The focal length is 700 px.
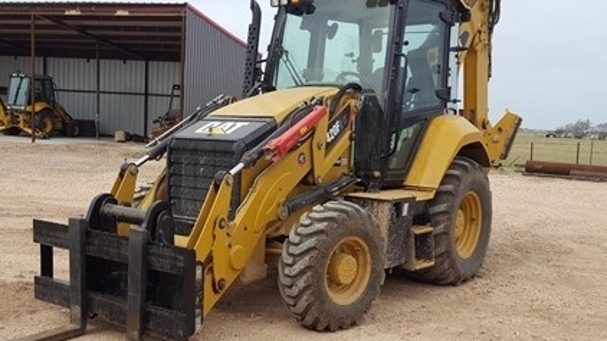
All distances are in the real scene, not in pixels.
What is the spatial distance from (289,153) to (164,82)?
25.5 meters

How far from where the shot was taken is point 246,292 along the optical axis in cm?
630

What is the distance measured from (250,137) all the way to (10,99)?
23.6 metres

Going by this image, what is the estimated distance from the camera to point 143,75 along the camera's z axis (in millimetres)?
30121

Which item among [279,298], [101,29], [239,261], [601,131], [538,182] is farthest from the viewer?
[601,131]

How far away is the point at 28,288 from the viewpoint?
19.9 ft

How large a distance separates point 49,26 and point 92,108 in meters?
6.69

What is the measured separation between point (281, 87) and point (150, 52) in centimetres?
2310

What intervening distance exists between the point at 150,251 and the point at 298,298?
1.15 metres

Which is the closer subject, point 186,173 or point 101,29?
point 186,173

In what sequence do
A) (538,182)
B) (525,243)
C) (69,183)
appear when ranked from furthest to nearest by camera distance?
(538,182), (69,183), (525,243)

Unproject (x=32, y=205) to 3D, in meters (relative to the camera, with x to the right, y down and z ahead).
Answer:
(-4.41, 0.56, 11.03)

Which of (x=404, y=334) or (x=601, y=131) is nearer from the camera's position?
(x=404, y=334)

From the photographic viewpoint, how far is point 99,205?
5.18 metres

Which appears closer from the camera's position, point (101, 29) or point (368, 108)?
point (368, 108)

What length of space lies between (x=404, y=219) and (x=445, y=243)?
0.73 m

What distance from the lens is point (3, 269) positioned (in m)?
6.68

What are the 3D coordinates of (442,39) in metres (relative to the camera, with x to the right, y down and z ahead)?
(1.38, -1.31, 7.12)

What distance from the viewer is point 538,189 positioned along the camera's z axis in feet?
55.6

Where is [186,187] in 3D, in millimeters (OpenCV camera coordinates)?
(-933, 137, 5488)

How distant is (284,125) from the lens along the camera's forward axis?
213 inches

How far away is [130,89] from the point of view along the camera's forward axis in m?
30.4

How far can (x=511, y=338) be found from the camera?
5420mm
